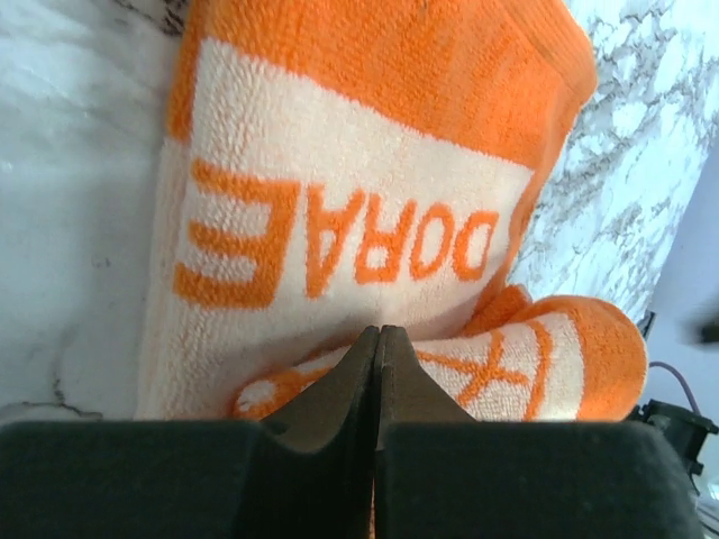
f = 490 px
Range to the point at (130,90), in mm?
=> 100 millimeters
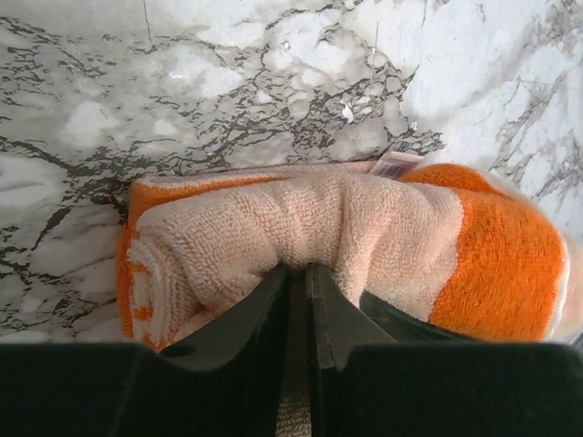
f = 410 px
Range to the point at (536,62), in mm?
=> 311 millimeters
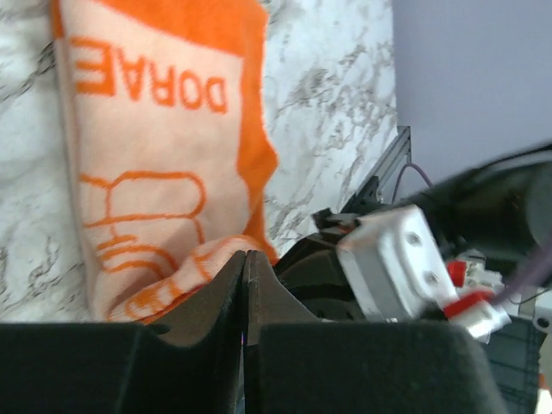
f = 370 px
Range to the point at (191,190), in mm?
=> 277 millimeters
